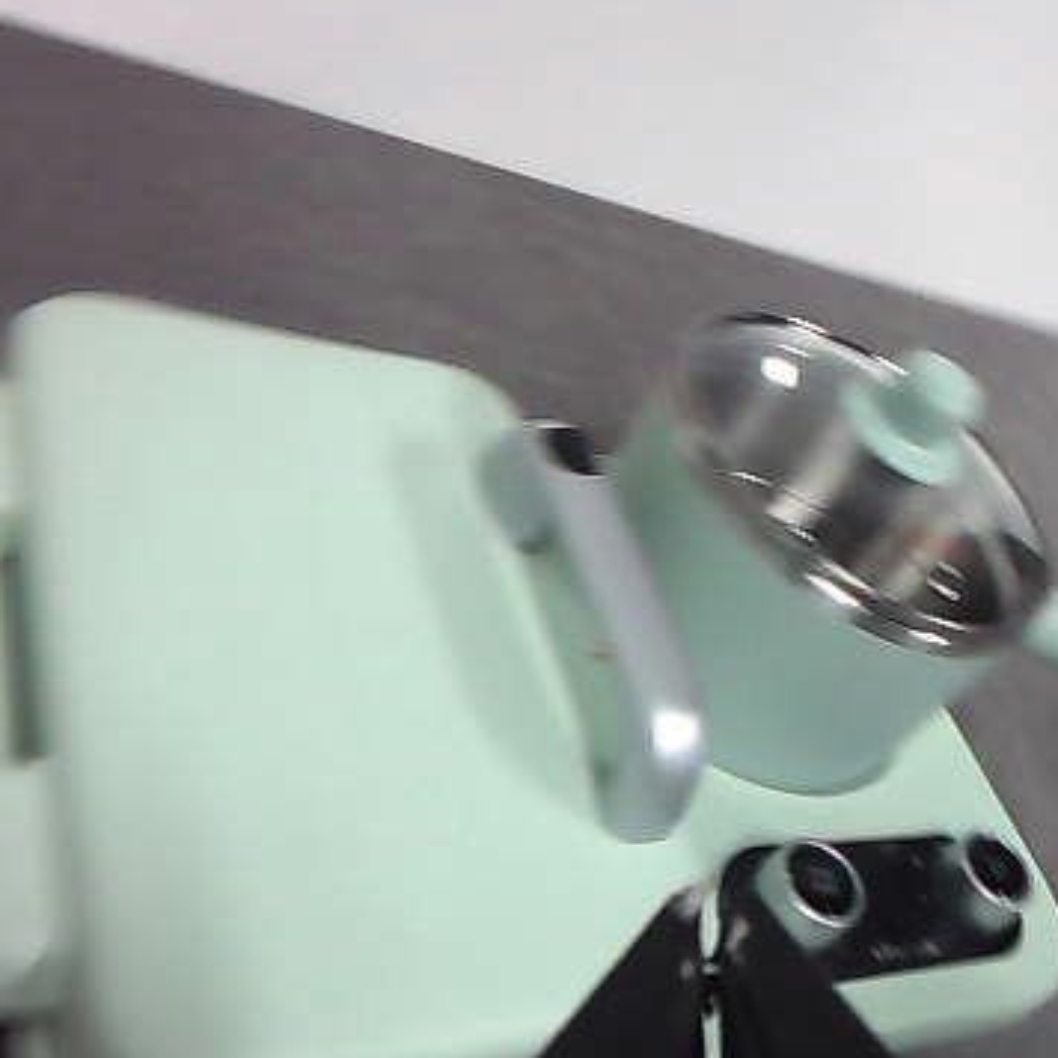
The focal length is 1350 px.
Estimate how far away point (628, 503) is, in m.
0.453
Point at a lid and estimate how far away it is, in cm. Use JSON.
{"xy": [845, 453], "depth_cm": 45.7}
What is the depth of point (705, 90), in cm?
81.9
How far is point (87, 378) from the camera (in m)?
0.382
